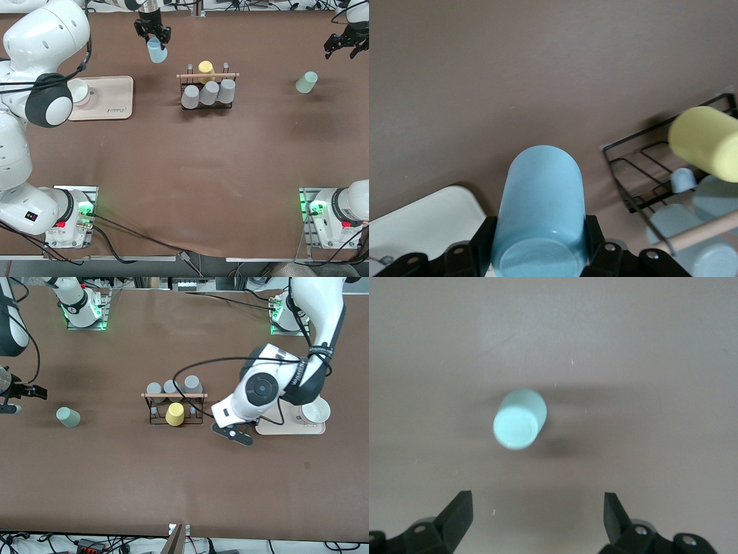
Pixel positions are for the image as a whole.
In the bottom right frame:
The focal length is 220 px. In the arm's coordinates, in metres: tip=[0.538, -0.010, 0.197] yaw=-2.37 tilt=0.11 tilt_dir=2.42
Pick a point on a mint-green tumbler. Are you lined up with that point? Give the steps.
Mint-green tumbler: at (520, 419)
Where the gripper would land: (546, 425)
Error right in the image ≈ -0.028 m
Error up in the image ≈ 0.031 m
Image right, in the arm's axes = (cos(yaw), sin(yaw)) = (cos(-2.37), sin(-2.37)) = (-0.717, -0.697)
Image up, in the arm's axes = (-sin(yaw), cos(yaw)) = (0.697, -0.717)
Move = error right × image right + error up × image up = -0.028 × (-0.717, -0.697) + 0.031 × (0.697, -0.717) = (0.042, -0.003) m
Target = tip + move = (0.538, -0.010) + (0.042, -0.003) = (0.580, -0.013) m
Distance to move = √(0.042² + (-0.003)²) = 0.042 m
Lined up (within 0.02 m)? 0.042 ≥ 0.02, so no
